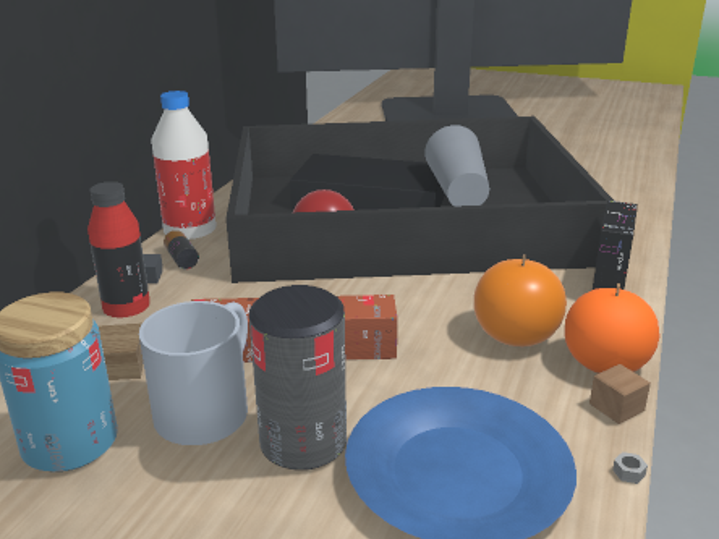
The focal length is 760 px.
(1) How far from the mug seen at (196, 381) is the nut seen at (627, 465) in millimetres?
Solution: Approximately 317 mm
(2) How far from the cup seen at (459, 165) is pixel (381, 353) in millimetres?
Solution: Approximately 273 mm
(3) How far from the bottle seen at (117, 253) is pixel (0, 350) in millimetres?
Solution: Approximately 211 mm
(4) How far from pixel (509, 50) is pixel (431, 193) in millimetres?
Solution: Approximately 478 mm
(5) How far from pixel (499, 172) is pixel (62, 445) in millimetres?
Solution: Approximately 713 mm
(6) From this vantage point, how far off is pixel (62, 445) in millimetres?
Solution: Approximately 538 mm
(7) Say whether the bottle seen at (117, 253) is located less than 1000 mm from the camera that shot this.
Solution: Yes
